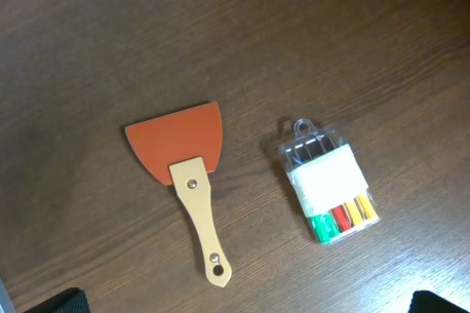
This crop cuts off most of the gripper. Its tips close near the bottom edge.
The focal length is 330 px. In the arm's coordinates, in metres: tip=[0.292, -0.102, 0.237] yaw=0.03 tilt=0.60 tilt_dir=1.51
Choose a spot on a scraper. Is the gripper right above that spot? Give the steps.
Scraper: at (177, 139)
Going straight down, the gripper lands at: (230, 259)
Offset right in the picture ≈ -0.057 m
Offset up in the picture ≈ 0.121 m
Picture right, in the arm's axes = (cos(yaw), sin(yaw)) = (cos(0.03), sin(0.03)) = (1.000, 0.030)
Picture up, in the arm's axes = (-sin(yaw), cos(yaw)) = (-0.030, 1.000)
Move = offset right × picture right + offset up × picture up = -0.057 × (1.000, 0.030) + 0.121 × (-0.030, 1.000) = (-0.061, 0.119) m
New position = tip + move = (0.292, -0.102) + (-0.061, 0.119) = (0.231, 0.017) m
Length of the move = √((-0.061)² + 0.119²) = 0.134 m
Lined up (within 0.02 m)? 0.134 ≥ 0.02, so no
